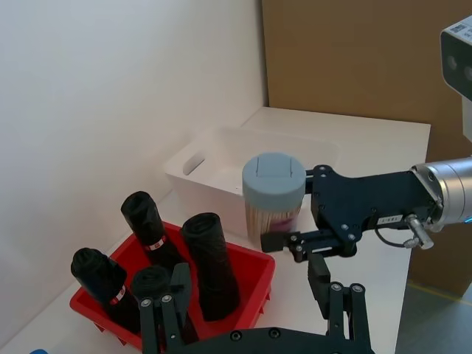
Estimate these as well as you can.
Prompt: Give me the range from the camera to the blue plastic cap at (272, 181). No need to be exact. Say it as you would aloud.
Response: Twenty-three centimetres.

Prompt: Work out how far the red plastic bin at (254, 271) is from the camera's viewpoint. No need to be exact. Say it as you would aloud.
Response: Forty-three centimetres.

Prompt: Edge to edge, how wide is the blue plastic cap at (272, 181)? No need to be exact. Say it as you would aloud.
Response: Five centimetres.

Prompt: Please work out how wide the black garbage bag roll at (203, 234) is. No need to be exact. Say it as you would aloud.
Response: Four centimetres.

